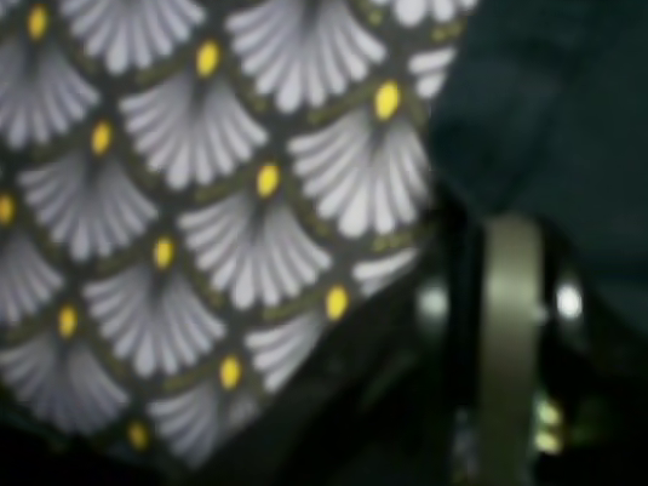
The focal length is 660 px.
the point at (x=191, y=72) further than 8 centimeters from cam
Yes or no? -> yes
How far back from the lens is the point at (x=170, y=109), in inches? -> about 5.5 inches
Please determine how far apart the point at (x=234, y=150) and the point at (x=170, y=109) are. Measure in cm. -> about 1.6 centimeters
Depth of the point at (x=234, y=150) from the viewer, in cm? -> about 13.4 centimeters
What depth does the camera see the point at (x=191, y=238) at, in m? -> about 0.139 meters
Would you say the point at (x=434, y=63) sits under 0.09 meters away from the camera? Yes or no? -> no
